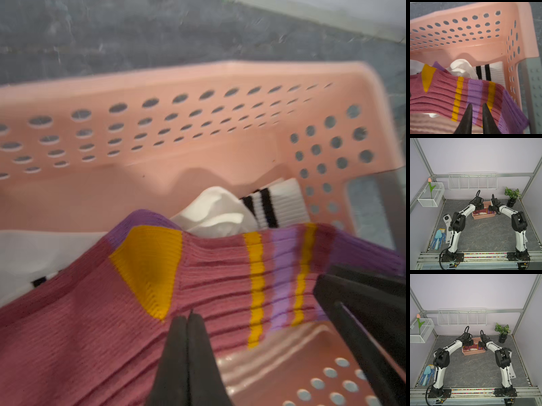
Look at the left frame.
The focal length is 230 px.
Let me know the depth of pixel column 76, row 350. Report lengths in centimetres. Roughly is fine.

11cm

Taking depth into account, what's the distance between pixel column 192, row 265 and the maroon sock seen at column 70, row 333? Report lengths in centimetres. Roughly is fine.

7cm

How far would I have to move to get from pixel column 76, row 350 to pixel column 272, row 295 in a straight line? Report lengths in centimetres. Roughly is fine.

12cm

